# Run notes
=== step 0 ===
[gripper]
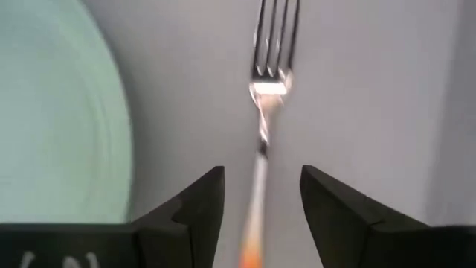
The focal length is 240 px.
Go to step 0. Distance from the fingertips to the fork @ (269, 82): 2.7 inches.
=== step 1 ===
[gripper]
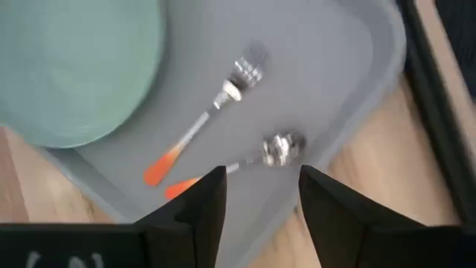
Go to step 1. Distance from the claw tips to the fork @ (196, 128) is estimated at 7.3 inches.
